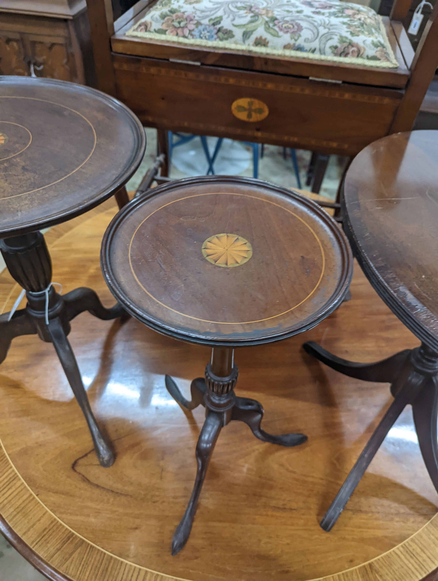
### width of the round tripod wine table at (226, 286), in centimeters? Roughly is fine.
Approx. 29 centimetres

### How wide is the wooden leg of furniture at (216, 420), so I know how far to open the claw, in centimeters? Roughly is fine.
Approx. 21 centimetres

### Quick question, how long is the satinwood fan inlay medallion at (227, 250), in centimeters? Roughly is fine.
Approx. 6 centimetres

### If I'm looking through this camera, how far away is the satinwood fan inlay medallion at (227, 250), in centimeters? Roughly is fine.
Approx. 68 centimetres

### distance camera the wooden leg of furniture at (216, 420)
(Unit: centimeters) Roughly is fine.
Approx. 83 centimetres

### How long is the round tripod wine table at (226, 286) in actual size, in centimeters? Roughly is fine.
Approx. 46 centimetres

